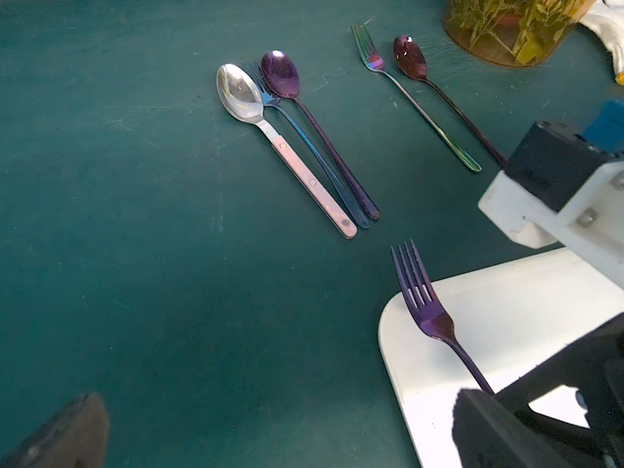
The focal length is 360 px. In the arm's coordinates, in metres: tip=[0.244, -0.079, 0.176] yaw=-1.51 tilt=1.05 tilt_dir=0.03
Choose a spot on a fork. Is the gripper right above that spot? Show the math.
Fork: pixel (435, 323)
Spot straight below the gripper: (264, 419)
Error right in the image ≈ 0.111 m
Error up in the image ≈ 0.050 m
Image right, in the arm's axes = (cos(yaw), sin(yaw)) = (cos(-1.51), sin(-1.51)) = (0.061, -0.998)
Image up, in the arm's axes = (-sin(yaw), cos(yaw)) = (0.998, 0.061)
Move = error right · image right + error up · image up = 0.111 · (0.061, -0.998) + 0.050 · (0.998, 0.061) = (0.057, -0.108) m
Target = tip + move = (0.244, -0.079) + (0.057, -0.108) = (0.301, -0.187) m
Length of the move = √(0.057² + (-0.108)²) = 0.122 m
Lined up (within 0.02 m)? 0.122 ≥ 0.02, so no
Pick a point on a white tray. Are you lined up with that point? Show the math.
White tray: pixel (525, 305)
Spot straight below the gripper: (264, 419)
Error right in the image ≈ 0.203 m
Error up in the image ≈ 0.072 m
Image right, in the arm's axes = (cos(yaw), sin(yaw)) = (cos(-1.51), sin(-1.51)) = (0.061, -0.998)
Image up, in the arm's axes = (-sin(yaw), cos(yaw)) = (0.998, 0.061)
Move = error right · image right + error up · image up = 0.203 · (0.061, -0.998) + 0.072 · (0.998, 0.061) = (0.084, -0.198) m
Target = tip + move = (0.244, -0.079) + (0.084, -0.198) = (0.328, -0.277) m
Length of the move = √(0.084² + (-0.198)²) = 0.215 m
Lined up (within 0.02 m)? 0.215 ≥ 0.02, so no
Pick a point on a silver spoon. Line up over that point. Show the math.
Silver spoon: pixel (238, 89)
Spot straight below the gripper: (264, 419)
Error right in the image ≈ -0.032 m
Error up in the image ≈ 0.258 m
Image right, in the arm's axes = (cos(yaw), sin(yaw)) = (cos(-1.51), sin(-1.51)) = (0.061, -0.998)
Image up, in the arm's axes = (-sin(yaw), cos(yaw)) = (0.998, 0.061)
Move = error right · image right + error up · image up = -0.032 · (0.061, -0.998) + 0.258 · (0.998, 0.061) = (0.256, 0.048) m
Target = tip + move = (0.244, -0.079) + (0.256, 0.048) = (0.500, -0.031) m
Length of the move = √(0.256² + 0.048²) = 0.260 m
Already lined up (within 0.02 m)? 0.260 ≥ 0.02, so no
